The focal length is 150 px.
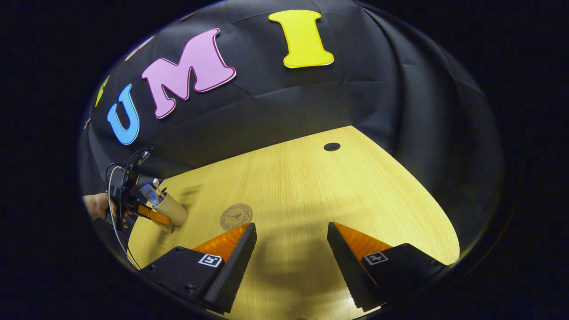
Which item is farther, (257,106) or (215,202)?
(257,106)

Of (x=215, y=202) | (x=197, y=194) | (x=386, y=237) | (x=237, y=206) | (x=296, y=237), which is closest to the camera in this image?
(x=386, y=237)

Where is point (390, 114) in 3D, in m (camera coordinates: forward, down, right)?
(0.414, -0.222, 0.414)

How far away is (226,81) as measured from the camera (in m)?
0.357

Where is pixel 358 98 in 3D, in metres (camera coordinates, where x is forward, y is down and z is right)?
(0.422, -0.275, 0.271)

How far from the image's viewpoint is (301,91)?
0.415 m

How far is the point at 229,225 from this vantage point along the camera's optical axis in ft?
0.919

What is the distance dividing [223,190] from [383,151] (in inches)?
19.26

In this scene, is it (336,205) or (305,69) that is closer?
(336,205)

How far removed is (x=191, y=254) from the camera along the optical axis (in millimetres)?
63

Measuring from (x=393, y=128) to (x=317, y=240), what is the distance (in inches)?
21.30

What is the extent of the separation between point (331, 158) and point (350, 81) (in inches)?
12.52

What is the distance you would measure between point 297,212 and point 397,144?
510 mm

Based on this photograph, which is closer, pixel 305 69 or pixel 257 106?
pixel 305 69

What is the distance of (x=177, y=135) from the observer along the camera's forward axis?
1.533ft

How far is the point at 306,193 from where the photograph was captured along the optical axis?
1.003 ft

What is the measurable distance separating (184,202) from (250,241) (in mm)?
453

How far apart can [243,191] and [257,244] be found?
0.183m

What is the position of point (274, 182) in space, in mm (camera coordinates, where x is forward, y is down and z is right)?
(371, 56, -28)

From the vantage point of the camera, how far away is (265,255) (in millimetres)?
198

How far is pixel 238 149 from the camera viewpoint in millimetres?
569

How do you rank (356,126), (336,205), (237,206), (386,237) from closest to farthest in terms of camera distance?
(386,237)
(336,205)
(237,206)
(356,126)

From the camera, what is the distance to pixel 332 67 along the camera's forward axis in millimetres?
346
